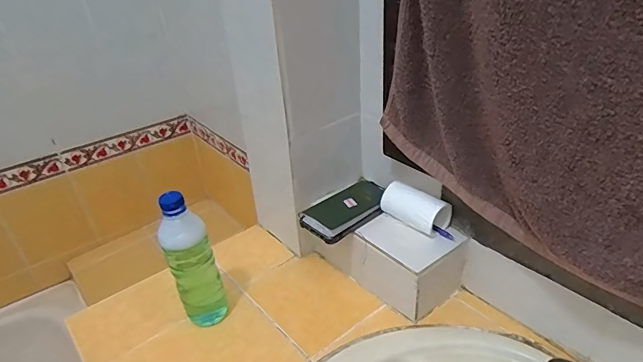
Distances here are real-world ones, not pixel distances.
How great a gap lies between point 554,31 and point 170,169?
1397 mm

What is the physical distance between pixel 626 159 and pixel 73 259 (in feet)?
5.349

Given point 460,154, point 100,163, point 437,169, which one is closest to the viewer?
point 460,154

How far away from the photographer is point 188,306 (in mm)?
700

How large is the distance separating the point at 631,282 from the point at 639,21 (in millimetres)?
244

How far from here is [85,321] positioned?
2.408ft

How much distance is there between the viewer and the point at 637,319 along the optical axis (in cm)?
49.6

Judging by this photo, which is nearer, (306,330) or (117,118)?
(306,330)

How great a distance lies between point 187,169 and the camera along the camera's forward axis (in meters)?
1.606

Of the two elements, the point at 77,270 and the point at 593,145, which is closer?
the point at 593,145

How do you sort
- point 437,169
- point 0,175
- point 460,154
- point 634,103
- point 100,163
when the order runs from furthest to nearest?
point 100,163 → point 0,175 → point 437,169 → point 460,154 → point 634,103

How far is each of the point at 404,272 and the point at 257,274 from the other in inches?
11.65

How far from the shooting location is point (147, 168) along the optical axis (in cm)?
155.6

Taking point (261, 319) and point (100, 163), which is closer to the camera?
point (261, 319)

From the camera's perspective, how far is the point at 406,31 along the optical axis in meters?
0.561

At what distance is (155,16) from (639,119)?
44.27 inches

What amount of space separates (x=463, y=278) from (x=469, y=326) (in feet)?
0.283

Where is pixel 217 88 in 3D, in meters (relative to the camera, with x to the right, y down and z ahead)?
(-0.365, -0.322, 1.603)

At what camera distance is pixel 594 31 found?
399 millimetres

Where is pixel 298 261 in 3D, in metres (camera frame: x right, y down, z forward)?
(-0.042, 0.154, 0.818)

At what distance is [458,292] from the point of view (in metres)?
0.705

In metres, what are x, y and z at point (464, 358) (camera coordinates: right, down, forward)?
(0.208, 0.258, 0.609)

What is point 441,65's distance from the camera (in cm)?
52.7
